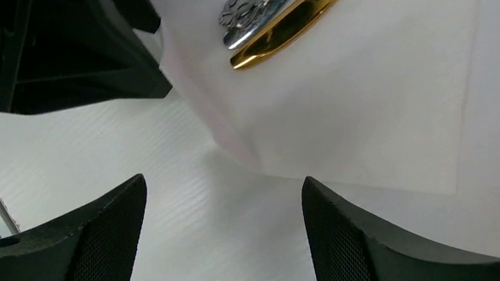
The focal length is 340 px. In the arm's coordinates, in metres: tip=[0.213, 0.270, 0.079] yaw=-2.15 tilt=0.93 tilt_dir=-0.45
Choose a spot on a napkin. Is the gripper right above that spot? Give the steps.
Napkin: pixel (358, 105)
Where the gripper would land: (241, 178)
Error right in the picture ≈ 0.069 m
Error up in the picture ≈ 0.044 m
Picture right, in the arm's axes = (cos(yaw), sin(yaw)) = (cos(-2.15), sin(-2.15)) = (-0.547, -0.837)
Picture up, in the arm's axes = (-sin(yaw), cos(yaw)) = (0.837, -0.547)
Move = error right × picture right + error up × picture up = 0.069 × (-0.547, -0.837) + 0.044 × (0.837, -0.547) = (-0.001, -0.082) m
Goal = tip + move = (0.213, 0.270) + (-0.001, -0.082) = (0.212, 0.188) m
Length of the move = √((-0.001)² + (-0.082)²) = 0.082 m
Lined up (within 0.02 m)? 0.082 ≥ 0.02, so no
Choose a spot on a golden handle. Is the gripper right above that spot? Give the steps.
Golden handle: pixel (302, 14)
Where the gripper would land: (241, 178)
Error right in the picture ≈ 0.038 m
Error up in the picture ≈ 0.099 m
Picture right, in the arm's axes = (cos(yaw), sin(yaw)) = (cos(-2.15), sin(-2.15)) = (-0.547, -0.837)
Picture up, in the arm's axes = (-sin(yaw), cos(yaw)) = (0.837, -0.547)
Move = error right × picture right + error up × picture up = 0.038 × (-0.547, -0.837) + 0.099 × (0.837, -0.547) = (0.062, -0.086) m
Goal = tip + move = (0.213, 0.270) + (0.062, -0.086) = (0.275, 0.184) m
Length of the move = √(0.062² + (-0.086)²) = 0.106 m
Lined up (within 0.02 m)? 0.106 ≥ 0.02, so no
